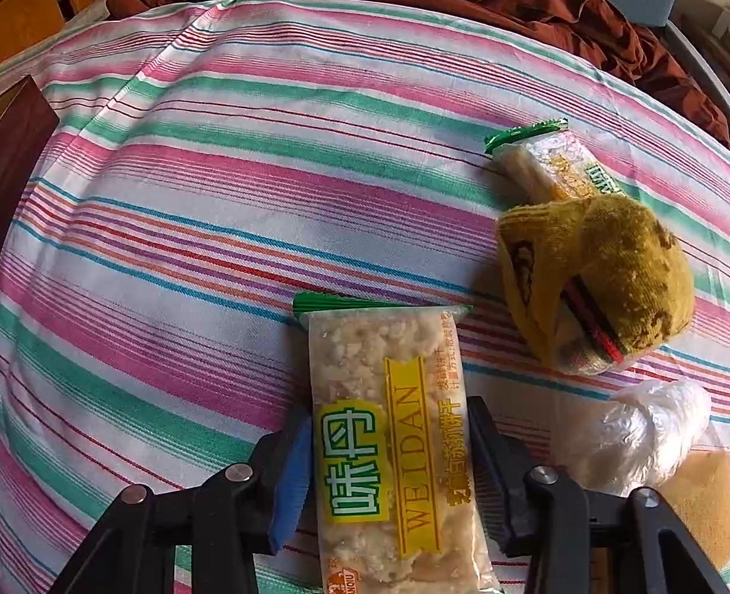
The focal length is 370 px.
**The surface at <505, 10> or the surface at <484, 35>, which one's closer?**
The surface at <484, 35>.

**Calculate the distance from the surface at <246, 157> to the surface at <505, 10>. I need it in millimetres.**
362 mm.

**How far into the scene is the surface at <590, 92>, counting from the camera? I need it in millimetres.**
205 mm.

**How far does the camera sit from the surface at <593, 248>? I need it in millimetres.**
96 mm.

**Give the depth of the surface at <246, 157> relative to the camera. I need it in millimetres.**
162 mm.

